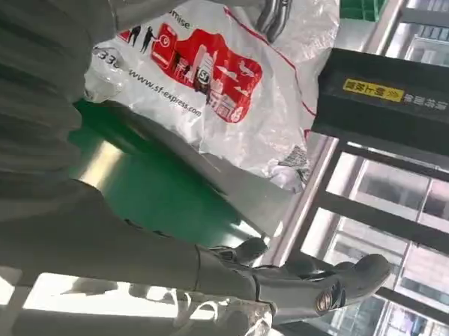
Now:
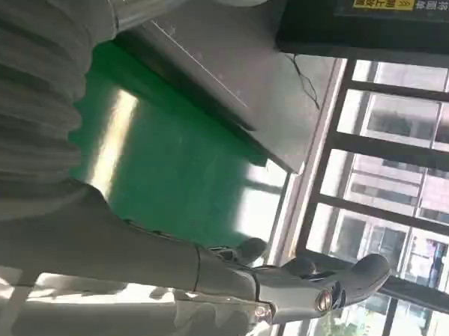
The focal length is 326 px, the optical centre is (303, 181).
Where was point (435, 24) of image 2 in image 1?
[421, 119]
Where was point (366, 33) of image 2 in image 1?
[354, 116]
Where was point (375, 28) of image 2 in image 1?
[363, 113]
